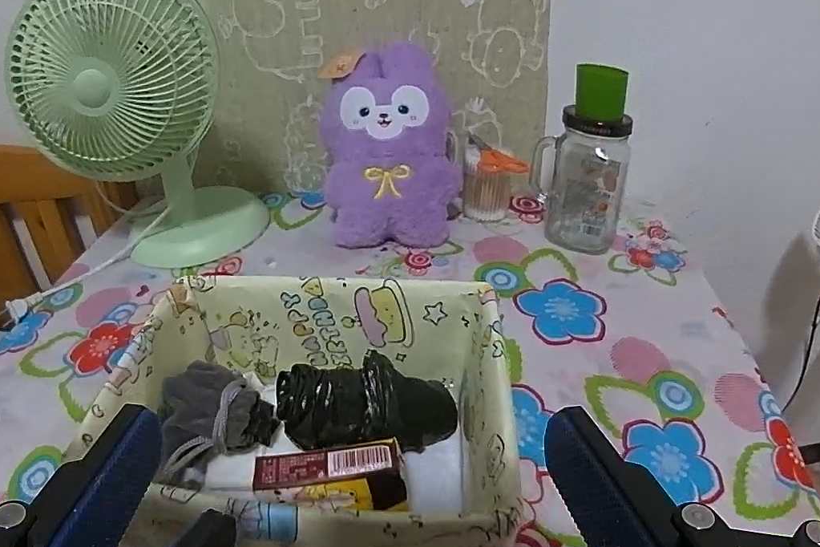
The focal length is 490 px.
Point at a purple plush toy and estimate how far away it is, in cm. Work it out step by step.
Location: (389, 150)
Edge pixels: (326, 150), (447, 142)
Apparent size = √((447 - 326)² + (150 - 142)²) = 121 px
Actual size ≈ 12.6 cm
Distance = focal length · actual size / apparent size = 490 · 12.6 / 121 = 51.0 cm
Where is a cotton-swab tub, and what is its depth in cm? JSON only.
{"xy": [489, 190], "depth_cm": 52.2}
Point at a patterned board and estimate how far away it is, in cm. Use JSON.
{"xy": [381, 22], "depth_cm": 51.4}
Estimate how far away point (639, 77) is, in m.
0.491
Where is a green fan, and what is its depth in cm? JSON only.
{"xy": [116, 78], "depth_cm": 35.6}
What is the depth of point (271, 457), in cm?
23.5
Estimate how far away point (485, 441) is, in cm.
21.0
